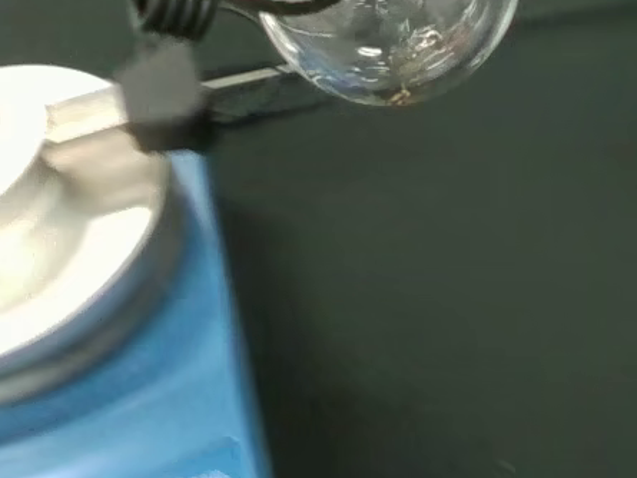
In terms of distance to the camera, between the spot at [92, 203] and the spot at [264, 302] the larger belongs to the spot at [264, 302].
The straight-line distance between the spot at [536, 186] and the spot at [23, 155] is 23 cm.
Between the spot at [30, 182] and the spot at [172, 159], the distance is 6 cm.
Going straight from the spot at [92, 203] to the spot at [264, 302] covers 10 cm.
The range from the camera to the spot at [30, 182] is 30 cm.
